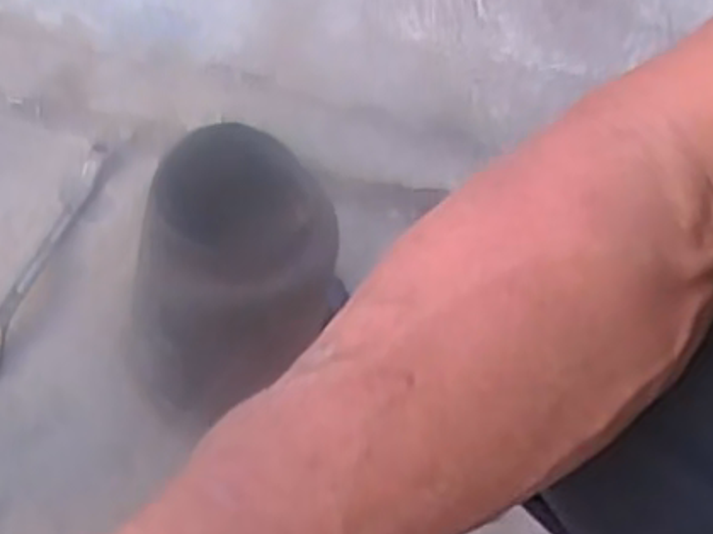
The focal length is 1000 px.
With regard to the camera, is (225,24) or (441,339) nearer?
(441,339)

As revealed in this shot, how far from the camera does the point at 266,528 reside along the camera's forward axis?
0.282 metres

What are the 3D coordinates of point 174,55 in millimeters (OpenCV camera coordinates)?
(-162, -188, 864)

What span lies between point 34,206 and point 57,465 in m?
0.223

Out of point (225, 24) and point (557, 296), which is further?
point (225, 24)

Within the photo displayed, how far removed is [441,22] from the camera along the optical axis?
86.1 cm

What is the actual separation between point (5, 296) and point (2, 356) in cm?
4.7

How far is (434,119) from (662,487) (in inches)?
18.53

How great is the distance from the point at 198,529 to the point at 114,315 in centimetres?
49.4

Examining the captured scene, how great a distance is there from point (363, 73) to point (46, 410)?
1.255ft

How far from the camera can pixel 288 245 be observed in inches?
23.94

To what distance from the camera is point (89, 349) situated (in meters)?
0.728

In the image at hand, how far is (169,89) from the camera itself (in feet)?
2.794

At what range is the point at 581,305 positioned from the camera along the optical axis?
32.1 cm

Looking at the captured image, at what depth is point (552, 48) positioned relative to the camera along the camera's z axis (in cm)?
85.0

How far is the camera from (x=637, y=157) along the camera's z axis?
32.5 cm

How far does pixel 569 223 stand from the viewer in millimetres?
322

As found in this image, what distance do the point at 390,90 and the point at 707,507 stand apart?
50.2 centimetres

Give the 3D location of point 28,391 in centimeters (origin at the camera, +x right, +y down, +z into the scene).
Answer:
(-23.7, 9.1, 69.8)

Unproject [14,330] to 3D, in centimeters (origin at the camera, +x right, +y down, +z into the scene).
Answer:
(-25.4, 4.8, 71.3)
